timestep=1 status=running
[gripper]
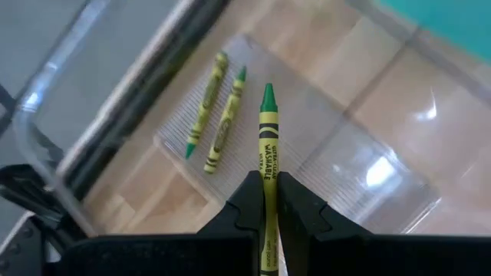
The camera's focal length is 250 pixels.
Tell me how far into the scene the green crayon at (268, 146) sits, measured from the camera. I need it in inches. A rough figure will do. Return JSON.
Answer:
{"estimate_in": 4}
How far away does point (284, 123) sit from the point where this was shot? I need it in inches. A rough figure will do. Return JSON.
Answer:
{"estimate_in": 8}
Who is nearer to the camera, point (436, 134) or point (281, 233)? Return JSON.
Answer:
{"estimate": "point (281, 233)"}
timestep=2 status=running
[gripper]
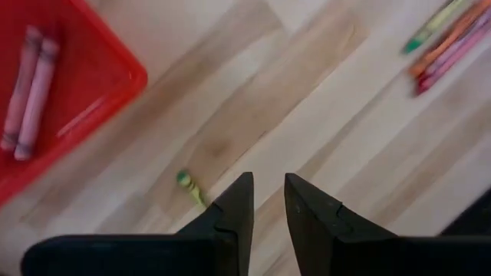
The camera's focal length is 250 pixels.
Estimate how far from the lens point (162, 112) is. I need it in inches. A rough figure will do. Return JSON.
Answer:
{"estimate_in": 7}
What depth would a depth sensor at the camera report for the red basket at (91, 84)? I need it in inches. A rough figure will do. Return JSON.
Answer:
{"estimate_in": 6}
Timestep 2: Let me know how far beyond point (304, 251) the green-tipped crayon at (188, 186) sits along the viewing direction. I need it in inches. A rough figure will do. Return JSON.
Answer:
{"estimate_in": 5}
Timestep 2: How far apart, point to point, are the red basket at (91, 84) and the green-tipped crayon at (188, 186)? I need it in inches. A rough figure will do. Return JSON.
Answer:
{"estimate_in": 4}
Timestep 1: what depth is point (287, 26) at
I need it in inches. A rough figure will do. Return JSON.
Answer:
{"estimate_in": 8}
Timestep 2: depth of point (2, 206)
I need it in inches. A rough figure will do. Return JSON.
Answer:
{"estimate_in": 7}
